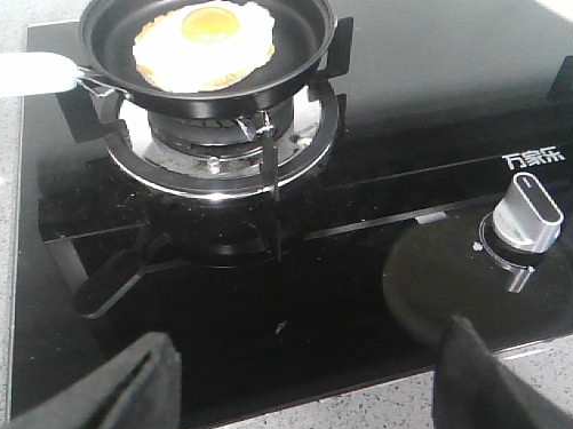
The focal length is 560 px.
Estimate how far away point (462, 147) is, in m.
0.42
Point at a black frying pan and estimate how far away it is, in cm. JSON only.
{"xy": [304, 25], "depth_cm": 39.2}
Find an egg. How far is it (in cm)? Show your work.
Location: (203, 46)
Edges: (137, 61), (271, 33)
Size in the image = √((271 − 137)² + (61 − 33)²) = 137 px
Real size ≈ 9.1 cm
Depth = focal length × real size ÷ size in the image = 560 × 9.1 ÷ 137 = 37.2 cm
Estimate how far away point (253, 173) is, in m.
0.39
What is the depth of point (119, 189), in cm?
38.7
